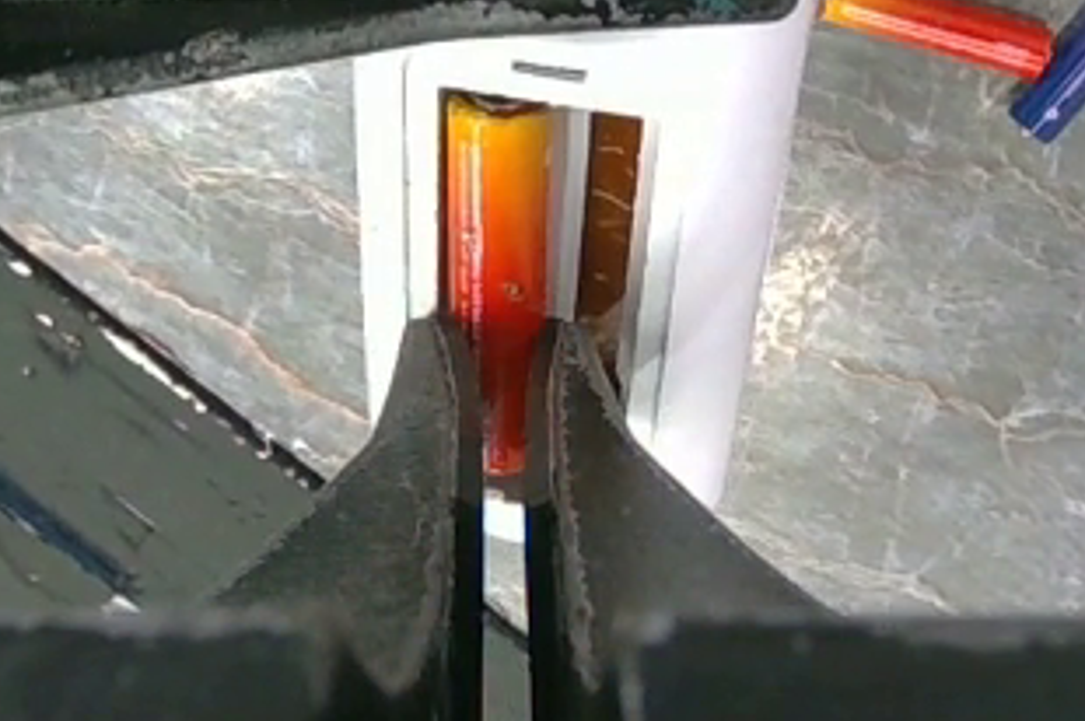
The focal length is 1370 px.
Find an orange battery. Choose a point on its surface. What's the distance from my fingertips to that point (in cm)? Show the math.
Where the fingertips would meet: pixel (505, 352), depth ≈ 14.9 cm
Orange battery: pixel (498, 138), depth ≈ 13.1 cm
Ahead = object depth − fingertip depth = 13.1 − 14.9 = -1.8 cm
Right of the fingertips ≈ 0.0 cm
Down from the fingertips ≈ -2.3 cm
Total distance = √(ahead² + right² + down²) = √((-1.8)² + 0.0² + (-2.3)²) = 2.9 cm
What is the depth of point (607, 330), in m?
0.14
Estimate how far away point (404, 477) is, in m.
0.10
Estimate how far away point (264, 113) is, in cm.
30.7
